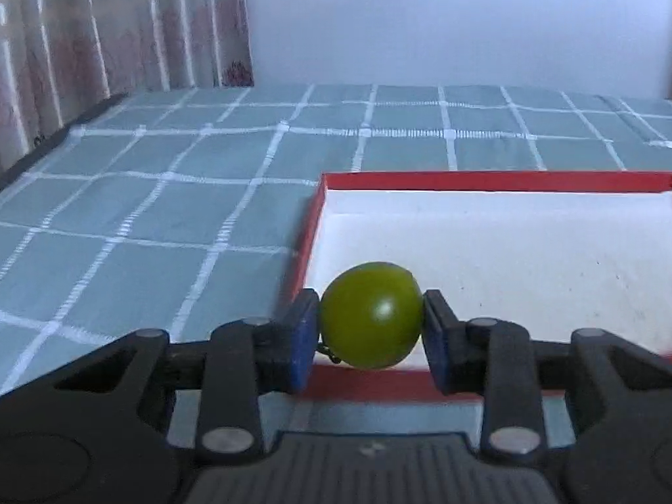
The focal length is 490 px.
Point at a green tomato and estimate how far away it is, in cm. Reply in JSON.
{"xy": [372, 306], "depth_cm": 13.0}
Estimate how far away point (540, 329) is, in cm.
27.1
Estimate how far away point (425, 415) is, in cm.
22.4
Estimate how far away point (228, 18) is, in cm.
128.1
